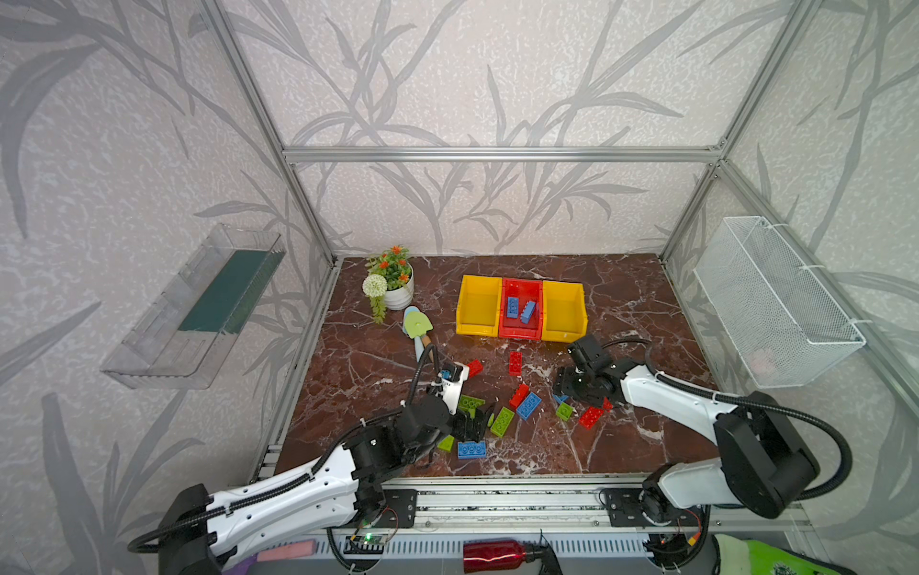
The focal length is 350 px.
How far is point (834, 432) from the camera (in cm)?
41.8
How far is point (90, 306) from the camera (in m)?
0.512
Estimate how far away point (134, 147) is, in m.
0.579
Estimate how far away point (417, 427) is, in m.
0.542
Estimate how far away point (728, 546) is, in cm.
69.5
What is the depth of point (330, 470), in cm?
51.7
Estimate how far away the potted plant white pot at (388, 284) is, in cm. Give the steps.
Edges: (363, 293), (413, 275)
Real span ~ 14.8 cm
Span in pixels = sqrt((413 - 363)**2 + (293 - 275)**2) = 53 px
Depth = focal length * real span / span in pixels = 350 * 14.8 / 53 = 97.7 cm
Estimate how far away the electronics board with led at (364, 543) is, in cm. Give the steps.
Edges: (344, 543), (385, 543)
Real span ~ 8.1 cm
Span in pixels = 385 - 344 = 41 px
Depth = focal length * real span / span in pixels = 350 * 8.1 / 41 = 69.1 cm
